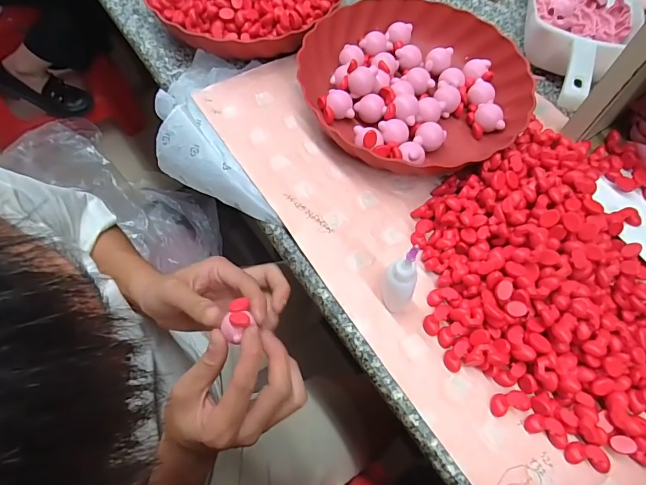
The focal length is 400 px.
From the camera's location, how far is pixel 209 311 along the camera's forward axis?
1.131 ft

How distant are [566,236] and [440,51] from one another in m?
0.262

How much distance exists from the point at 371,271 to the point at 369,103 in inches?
7.29

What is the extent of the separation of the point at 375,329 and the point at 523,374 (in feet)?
0.397

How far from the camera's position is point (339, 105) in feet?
1.406

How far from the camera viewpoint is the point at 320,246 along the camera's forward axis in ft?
1.217

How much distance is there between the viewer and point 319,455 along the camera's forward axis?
0.590m

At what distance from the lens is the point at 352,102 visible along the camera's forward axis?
0.433 m

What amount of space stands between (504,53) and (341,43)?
0.187 m

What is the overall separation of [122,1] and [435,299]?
1.766ft

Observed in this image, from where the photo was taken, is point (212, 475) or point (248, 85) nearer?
point (248, 85)

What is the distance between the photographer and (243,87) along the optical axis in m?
0.459

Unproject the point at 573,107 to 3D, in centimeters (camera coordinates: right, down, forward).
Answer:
(25.4, -13.7, 40.0)

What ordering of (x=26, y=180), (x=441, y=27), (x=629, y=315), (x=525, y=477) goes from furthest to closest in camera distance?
1. (x=441, y=27)
2. (x=26, y=180)
3. (x=629, y=315)
4. (x=525, y=477)

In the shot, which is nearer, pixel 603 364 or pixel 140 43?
pixel 603 364

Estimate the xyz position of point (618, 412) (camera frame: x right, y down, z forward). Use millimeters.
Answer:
(220, 126, 292)

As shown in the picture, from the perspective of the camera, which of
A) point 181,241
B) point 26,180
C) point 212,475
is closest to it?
point 26,180

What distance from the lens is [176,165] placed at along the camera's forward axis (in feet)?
1.370

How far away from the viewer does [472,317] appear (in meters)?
0.328

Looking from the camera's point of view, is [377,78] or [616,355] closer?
[616,355]

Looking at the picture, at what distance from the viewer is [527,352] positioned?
30.6cm

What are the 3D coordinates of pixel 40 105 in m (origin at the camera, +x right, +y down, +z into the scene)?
(-0.765, -0.372, 1.124)

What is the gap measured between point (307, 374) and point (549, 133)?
499mm
